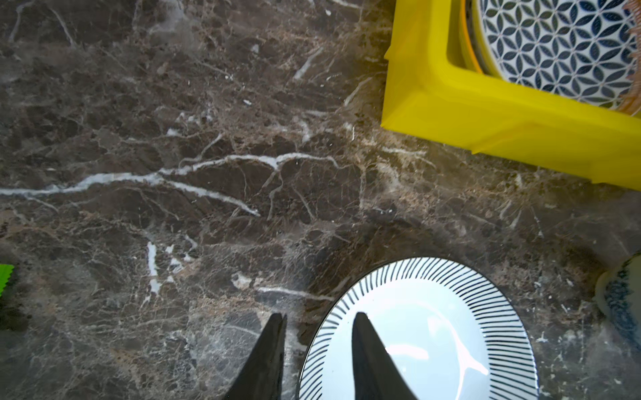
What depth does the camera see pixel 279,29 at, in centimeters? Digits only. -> 21.8
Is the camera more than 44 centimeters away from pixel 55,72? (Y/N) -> N
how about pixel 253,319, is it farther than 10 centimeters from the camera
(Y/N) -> Y
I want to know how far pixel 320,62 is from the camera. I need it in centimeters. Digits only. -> 22.2
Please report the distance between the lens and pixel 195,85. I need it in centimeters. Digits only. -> 20.2
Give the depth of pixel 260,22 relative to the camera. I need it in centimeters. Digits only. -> 21.6
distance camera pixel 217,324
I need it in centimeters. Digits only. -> 19.0
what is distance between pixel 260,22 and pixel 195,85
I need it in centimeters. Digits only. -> 8.4
